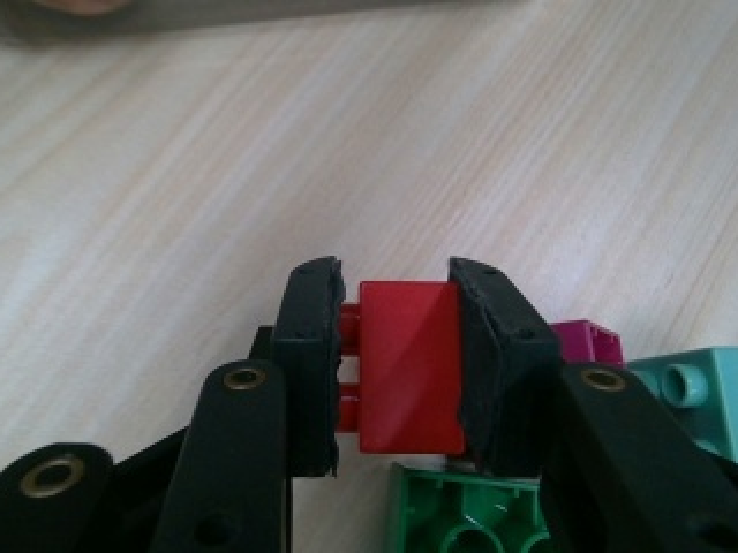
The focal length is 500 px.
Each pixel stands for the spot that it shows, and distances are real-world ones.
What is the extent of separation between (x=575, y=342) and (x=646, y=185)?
81mm

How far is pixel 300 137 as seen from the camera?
0.489ft

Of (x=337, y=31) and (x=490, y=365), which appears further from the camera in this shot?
(x=337, y=31)

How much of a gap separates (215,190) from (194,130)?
2.1 centimetres

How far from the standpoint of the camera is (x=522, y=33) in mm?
166

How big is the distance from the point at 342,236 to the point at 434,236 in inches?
1.04

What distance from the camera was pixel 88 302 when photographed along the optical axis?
131mm

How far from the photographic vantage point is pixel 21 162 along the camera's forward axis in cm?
13.9

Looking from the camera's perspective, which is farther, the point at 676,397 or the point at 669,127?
the point at 669,127

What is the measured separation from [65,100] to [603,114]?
166 mm

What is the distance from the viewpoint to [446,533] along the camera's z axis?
10.4 centimetres

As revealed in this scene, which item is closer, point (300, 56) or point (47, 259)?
point (47, 259)

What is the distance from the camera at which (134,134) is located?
0.474 feet

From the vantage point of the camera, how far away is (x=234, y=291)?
135mm

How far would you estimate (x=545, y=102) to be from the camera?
0.16m

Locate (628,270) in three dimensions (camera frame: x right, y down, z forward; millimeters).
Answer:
(75, -2, 147)

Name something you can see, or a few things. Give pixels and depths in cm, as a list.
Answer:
- red brick [411, 367]: 8.8 cm
- green brick [462, 514]: 10.6 cm
- magenta brick [591, 344]: 10.2 cm

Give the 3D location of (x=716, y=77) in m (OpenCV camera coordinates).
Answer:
(0.114, -0.066, 0.169)
